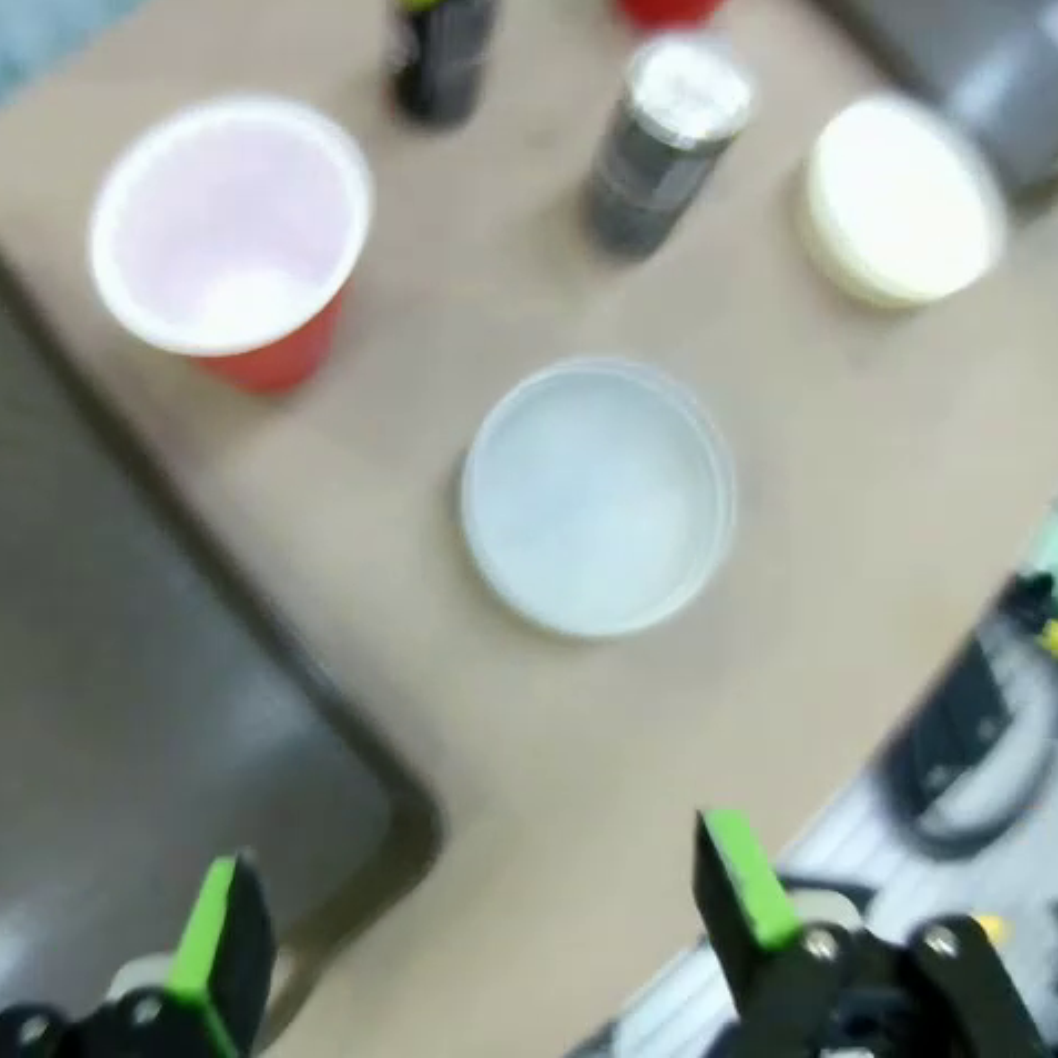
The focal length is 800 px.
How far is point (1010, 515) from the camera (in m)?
0.350
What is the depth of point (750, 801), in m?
0.338
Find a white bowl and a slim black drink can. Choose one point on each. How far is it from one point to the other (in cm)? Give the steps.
White bowl: at (597, 475), depth ≈ 33.5 cm
Slim black drink can: at (440, 27), depth ≈ 28.6 cm
Offset across the image ≈ 19.6 cm
Depth offset = 33.5 − 28.6 = 4.9 cm
Distance = √(offset across the image² + depth offset²) = √(19.6² + 4.9²) = 20.2 cm
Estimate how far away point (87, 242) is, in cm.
32.5
